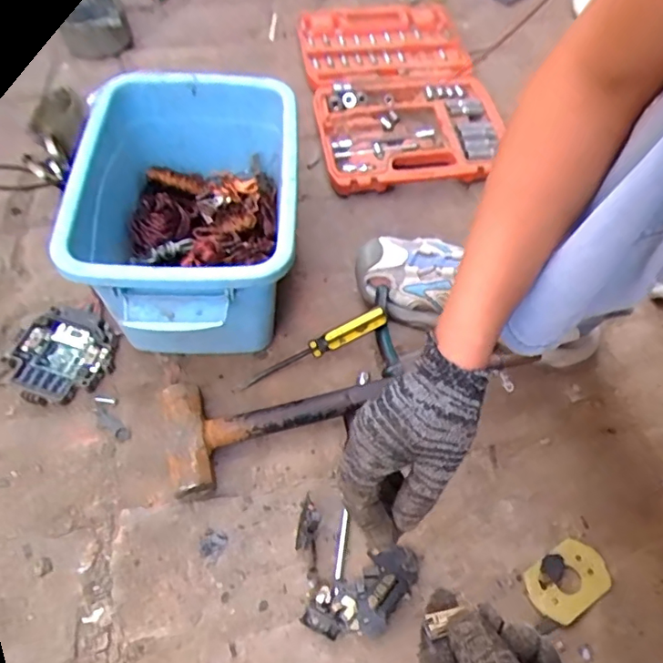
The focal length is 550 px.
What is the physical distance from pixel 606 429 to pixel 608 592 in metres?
0.161

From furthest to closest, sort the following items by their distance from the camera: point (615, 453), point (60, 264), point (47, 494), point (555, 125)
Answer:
point (615, 453) → point (47, 494) → point (60, 264) → point (555, 125)

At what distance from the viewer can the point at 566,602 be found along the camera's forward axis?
0.467 meters

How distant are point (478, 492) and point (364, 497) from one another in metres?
0.183

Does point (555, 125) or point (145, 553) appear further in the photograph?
point (145, 553)

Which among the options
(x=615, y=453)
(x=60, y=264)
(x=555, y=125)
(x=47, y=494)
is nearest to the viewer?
(x=555, y=125)

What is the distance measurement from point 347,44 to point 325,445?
65.2 cm

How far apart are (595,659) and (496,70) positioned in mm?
783

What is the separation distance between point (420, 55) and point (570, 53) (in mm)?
562

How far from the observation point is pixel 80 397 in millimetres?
546

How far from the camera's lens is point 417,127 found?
75.7cm

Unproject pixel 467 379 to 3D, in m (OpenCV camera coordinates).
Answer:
(0.091, 0.032, 0.367)

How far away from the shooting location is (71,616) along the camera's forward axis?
1.451 feet

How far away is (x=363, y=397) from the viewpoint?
511 mm

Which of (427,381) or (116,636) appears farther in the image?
(116,636)

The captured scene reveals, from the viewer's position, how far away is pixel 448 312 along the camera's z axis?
391 mm

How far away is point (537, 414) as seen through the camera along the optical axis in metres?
0.561

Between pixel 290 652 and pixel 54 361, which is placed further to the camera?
pixel 54 361

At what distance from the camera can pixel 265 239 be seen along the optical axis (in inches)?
24.50

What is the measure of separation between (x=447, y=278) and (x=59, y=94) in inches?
22.89

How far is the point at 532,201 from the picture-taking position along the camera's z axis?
0.355m

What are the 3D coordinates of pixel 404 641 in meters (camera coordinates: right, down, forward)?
(0.060, 0.252, 0.446)

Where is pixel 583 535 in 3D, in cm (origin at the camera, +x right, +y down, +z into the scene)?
(23.0, 18.7, 50.2)
